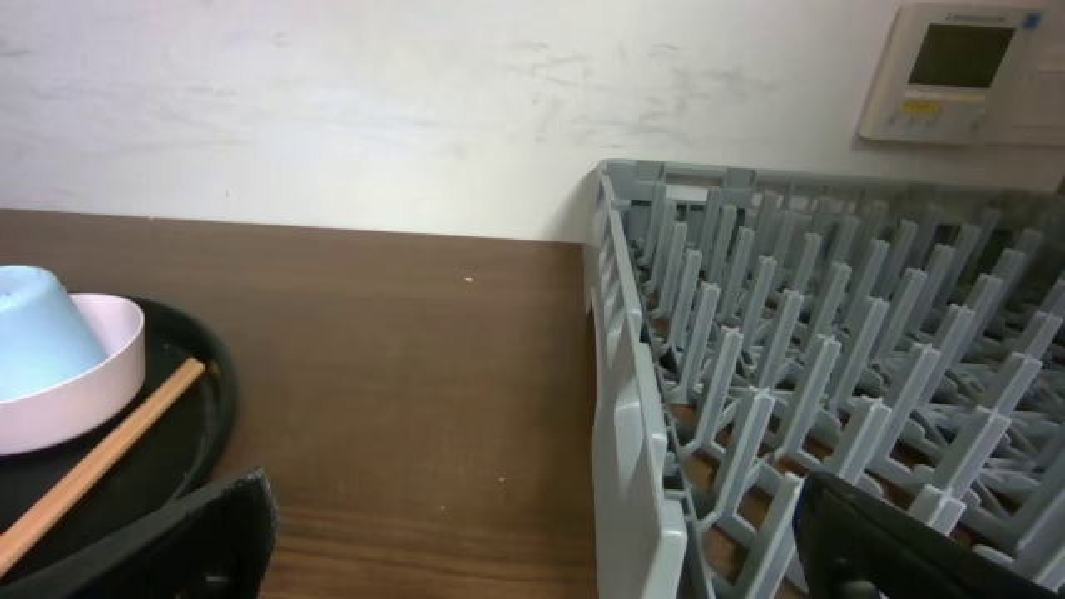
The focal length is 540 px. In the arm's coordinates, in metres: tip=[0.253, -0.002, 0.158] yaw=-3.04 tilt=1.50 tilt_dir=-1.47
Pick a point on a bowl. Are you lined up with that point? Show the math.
Bowl: pixel (45, 416)
Going straight down, the gripper lands: below the picture
Offset right in the picture ≈ -0.260 m
Offset up in the picture ≈ 0.156 m
Picture right, in the arm's axes = (cos(yaw), sin(yaw)) = (cos(-3.04), sin(-3.04)) = (-0.995, -0.101)
Picture up, in the arm's axes = (-sin(yaw), cos(yaw)) = (0.101, -0.995)
Move = offset right * picture right + offset up * picture up = -0.260 * (-0.995, -0.101) + 0.156 * (0.101, -0.995) = (0.274, -0.129) m
New position = tip + move = (0.253, -0.002) + (0.274, -0.129) = (0.527, -0.131) m
Length of the move = sqrt(0.274^2 + (-0.129)^2) = 0.303 m
Lined up (within 0.02 m)? 0.303 >= 0.02, so no
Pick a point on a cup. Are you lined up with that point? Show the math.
Cup: pixel (50, 343)
Going straight down, the gripper lands: below the picture
Offset right in the picture ≈ -0.264 m
Offset up in the picture ≈ 0.181 m
Picture right, in the arm's axes = (cos(yaw), sin(yaw)) = (cos(-3.04), sin(-3.04)) = (-0.995, -0.101)
Picture up, in the arm's axes = (-sin(yaw), cos(yaw)) = (0.101, -0.995)
Move = offset right * picture right + offset up * picture up = -0.264 * (-0.995, -0.101) + 0.181 * (0.101, -0.995) = (0.281, -0.153) m
New position = tip + move = (0.253, -0.002) + (0.281, -0.153) = (0.534, -0.155) m
Length of the move = sqrt(0.281^2 + (-0.153)^2) = 0.320 m
Lined up (within 0.02 m)? 0.320 >= 0.02, so no
